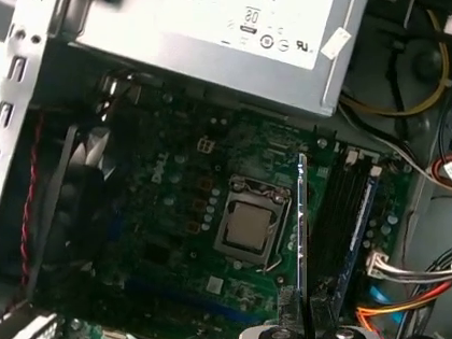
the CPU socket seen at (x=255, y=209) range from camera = 34.7 cm
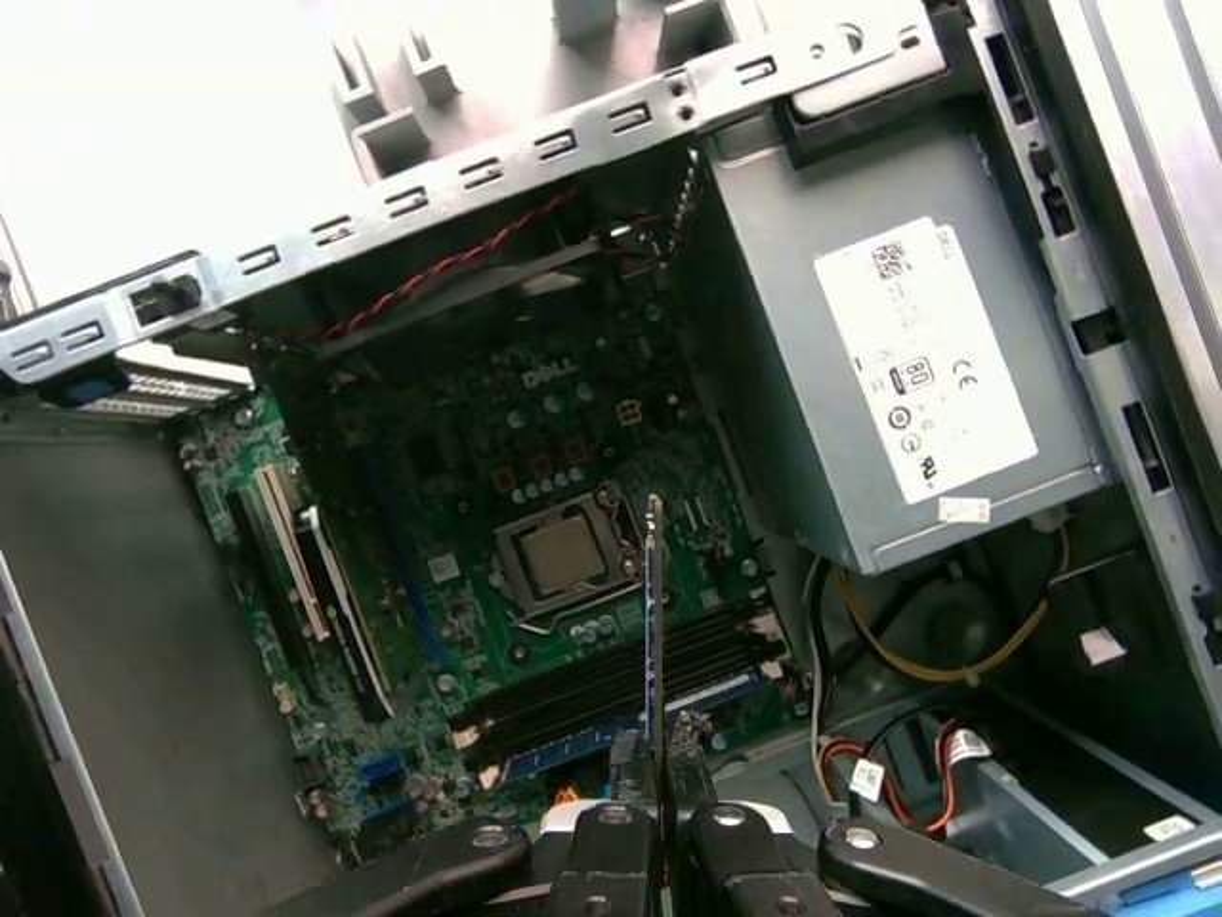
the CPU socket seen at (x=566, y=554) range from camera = 36.1 cm
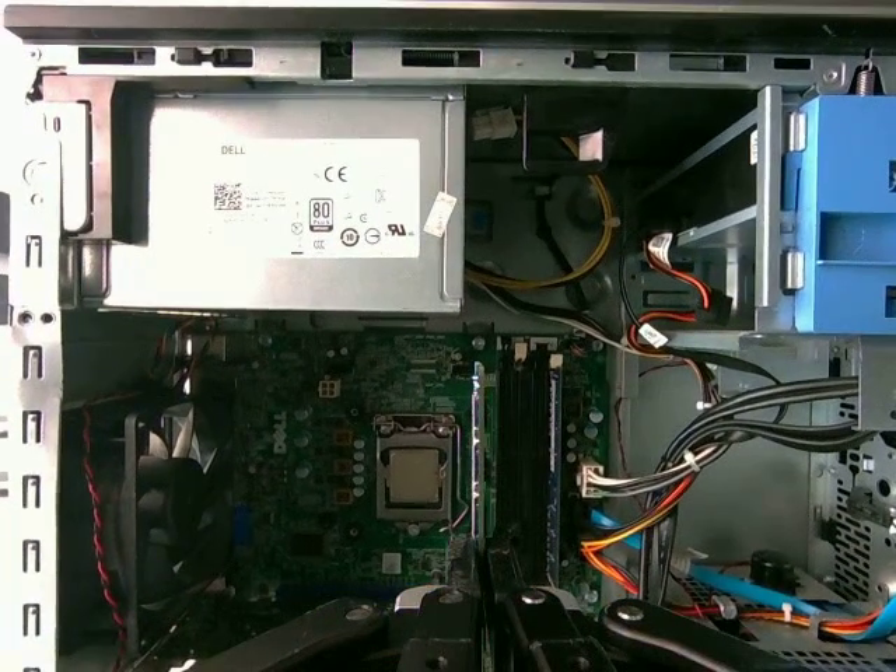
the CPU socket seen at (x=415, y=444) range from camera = 34.0 cm
